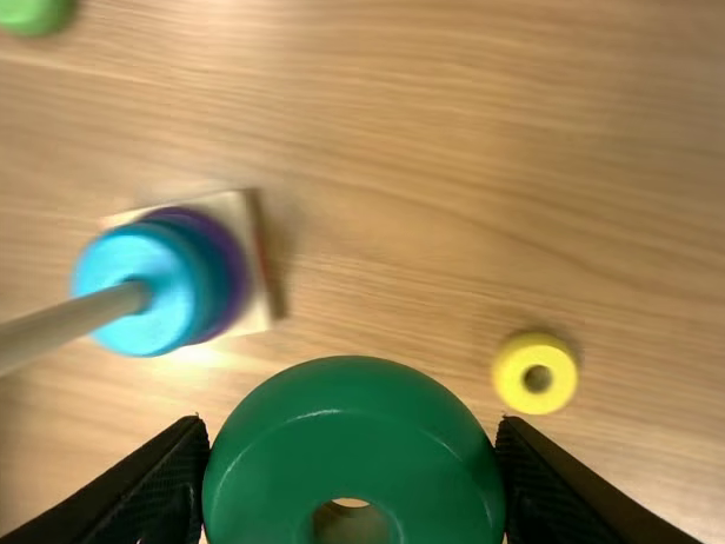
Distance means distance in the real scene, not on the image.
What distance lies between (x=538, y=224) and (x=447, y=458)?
0.726ft

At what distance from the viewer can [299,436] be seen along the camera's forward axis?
7.7 cm

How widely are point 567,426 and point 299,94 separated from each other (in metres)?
0.26

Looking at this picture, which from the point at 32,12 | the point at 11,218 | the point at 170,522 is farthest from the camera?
the point at 11,218

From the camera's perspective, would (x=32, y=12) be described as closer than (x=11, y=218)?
Yes

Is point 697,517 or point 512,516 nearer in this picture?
point 512,516

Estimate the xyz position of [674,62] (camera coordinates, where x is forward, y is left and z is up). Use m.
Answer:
(0.252, -0.171, 0.114)

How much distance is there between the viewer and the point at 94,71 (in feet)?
0.87

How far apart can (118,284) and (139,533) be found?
6.15 inches

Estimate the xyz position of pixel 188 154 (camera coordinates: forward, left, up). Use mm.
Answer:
(271, 104, 70)

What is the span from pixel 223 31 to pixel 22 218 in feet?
0.57

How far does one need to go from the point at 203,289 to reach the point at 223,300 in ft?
0.07

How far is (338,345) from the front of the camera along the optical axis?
289 millimetres

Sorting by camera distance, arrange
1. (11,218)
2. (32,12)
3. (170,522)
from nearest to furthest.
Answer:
(170,522) → (32,12) → (11,218)

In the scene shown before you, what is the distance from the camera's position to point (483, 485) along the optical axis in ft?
0.26

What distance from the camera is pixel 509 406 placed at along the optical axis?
292 millimetres

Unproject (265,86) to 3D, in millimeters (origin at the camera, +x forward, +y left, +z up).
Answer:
(263, 56, 107)

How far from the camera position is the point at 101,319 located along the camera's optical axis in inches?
6.90

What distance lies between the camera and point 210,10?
25.6 centimetres

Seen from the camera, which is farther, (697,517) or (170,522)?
(697,517)

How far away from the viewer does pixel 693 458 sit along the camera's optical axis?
0.963 ft

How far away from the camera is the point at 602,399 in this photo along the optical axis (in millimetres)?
289

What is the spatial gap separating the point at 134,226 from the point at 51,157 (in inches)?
4.65
